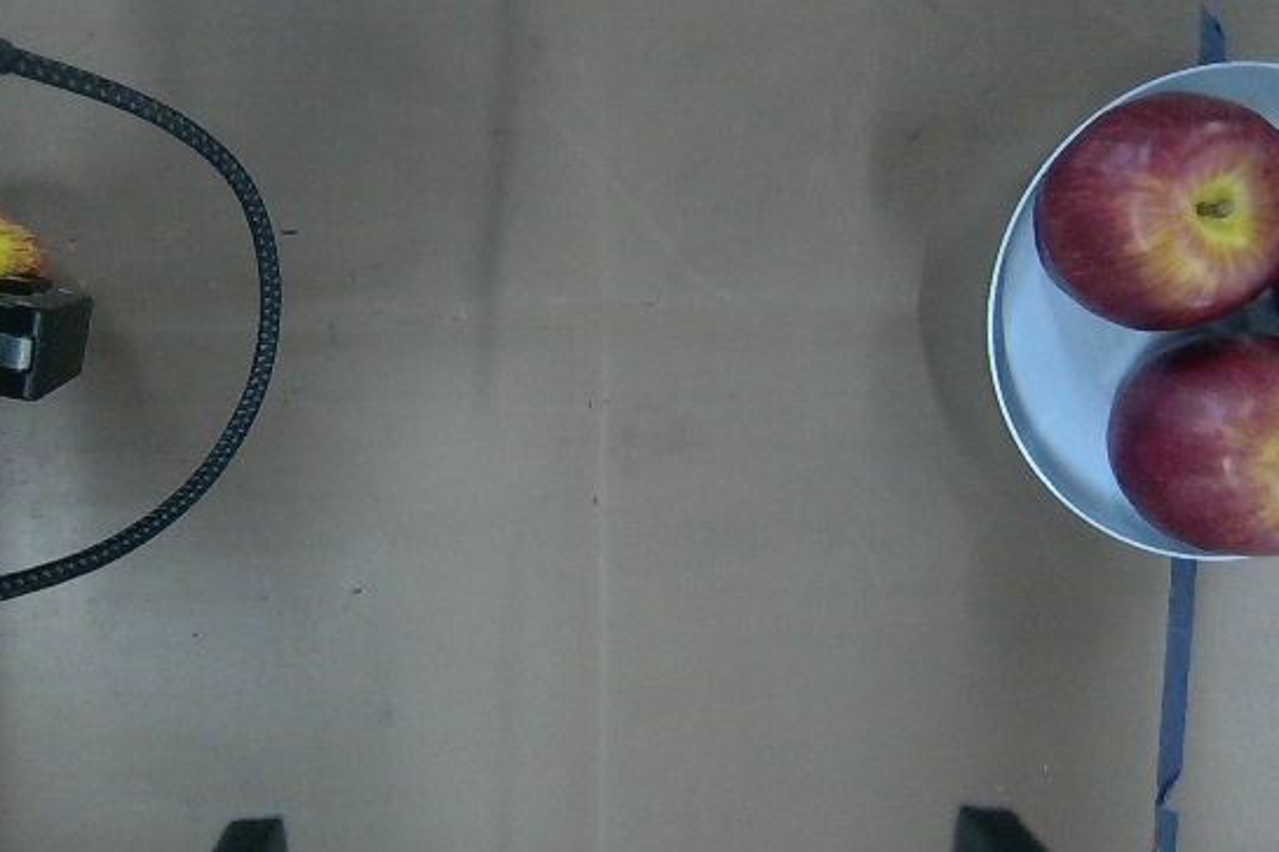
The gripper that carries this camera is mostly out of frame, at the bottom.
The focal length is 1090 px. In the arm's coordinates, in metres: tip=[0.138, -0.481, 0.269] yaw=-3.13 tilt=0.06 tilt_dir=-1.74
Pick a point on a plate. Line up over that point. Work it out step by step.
Plate: at (1061, 362)
Where the gripper would land: (562, 564)
Error right in the picture ≈ 0.191 m
Error up in the picture ≈ 0.076 m
Picture right, in the arm's axes = (cos(yaw), sin(yaw)) = (cos(-3.13), sin(-3.13)) = (-1.000, -0.012)
Picture up, in the arm's axes = (-sin(yaw), cos(yaw)) = (0.012, -1.000)
Move = error right · picture right + error up · picture up = 0.191 · (-1.000, -0.012) + 0.076 · (0.012, -1.000) = (-0.190, -0.078) m
New position = tip + move = (0.138, -0.481) + (-0.190, -0.078) = (-0.052, -0.559) m
Length of the move = √((-0.190)² + (-0.078)²) = 0.205 m
Lined up already (within 0.02 m)? 0.205 ≥ 0.02, so no
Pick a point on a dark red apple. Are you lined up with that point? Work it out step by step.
Dark red apple: at (1155, 210)
Where the gripper would land: (562, 564)
Error right in the picture ≈ 0.191 m
Error up in the picture ≈ 0.123 m
Picture right, in the arm's axes = (cos(yaw), sin(yaw)) = (cos(-3.13), sin(-3.13)) = (-1.000, -0.012)
Picture up, in the arm's axes = (-sin(yaw), cos(yaw)) = (0.012, -1.000)
Move = error right · picture right + error up · picture up = 0.191 · (-1.000, -0.012) + 0.123 · (0.012, -1.000) = (-0.190, -0.125) m
New position = tip + move = (0.138, -0.481) + (-0.190, -0.125) = (-0.052, -0.606) m
Length of the move = √((-0.190)² + (-0.125)²) = 0.227 m
Lined up (within 0.02 m)? 0.227 ≥ 0.02, so no
